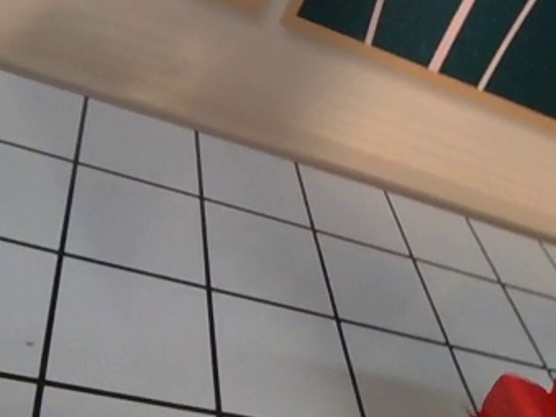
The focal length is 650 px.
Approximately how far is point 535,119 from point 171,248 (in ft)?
1.39

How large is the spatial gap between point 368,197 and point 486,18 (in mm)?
187

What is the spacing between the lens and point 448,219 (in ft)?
2.21

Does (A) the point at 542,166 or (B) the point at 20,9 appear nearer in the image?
(B) the point at 20,9

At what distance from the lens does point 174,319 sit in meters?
0.40

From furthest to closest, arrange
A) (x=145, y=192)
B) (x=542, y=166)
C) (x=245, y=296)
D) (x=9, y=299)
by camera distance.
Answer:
(x=542, y=166)
(x=145, y=192)
(x=245, y=296)
(x=9, y=299)

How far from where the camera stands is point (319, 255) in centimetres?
51.9

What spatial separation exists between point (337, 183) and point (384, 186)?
0.09 m

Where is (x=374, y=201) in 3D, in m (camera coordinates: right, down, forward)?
(0.091, -0.006, 0.634)

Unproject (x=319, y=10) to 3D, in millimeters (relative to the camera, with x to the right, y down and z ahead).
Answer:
(34, -168, 582)

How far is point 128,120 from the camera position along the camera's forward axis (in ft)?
1.80

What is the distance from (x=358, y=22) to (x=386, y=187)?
7.14 inches

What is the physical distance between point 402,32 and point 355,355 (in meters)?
0.31

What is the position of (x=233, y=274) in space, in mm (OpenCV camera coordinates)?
(-31, 47, 454)

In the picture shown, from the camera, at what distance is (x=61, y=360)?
334 millimetres

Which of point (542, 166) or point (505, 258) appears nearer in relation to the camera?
point (505, 258)

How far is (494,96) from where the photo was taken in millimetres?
660

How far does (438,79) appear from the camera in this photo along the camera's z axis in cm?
64.0

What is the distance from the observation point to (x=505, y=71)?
64.7 centimetres

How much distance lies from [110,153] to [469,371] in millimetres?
320

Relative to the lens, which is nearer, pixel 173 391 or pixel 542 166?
pixel 173 391

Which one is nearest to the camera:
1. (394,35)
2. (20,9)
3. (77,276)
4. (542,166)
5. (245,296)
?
(77,276)

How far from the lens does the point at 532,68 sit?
650 millimetres
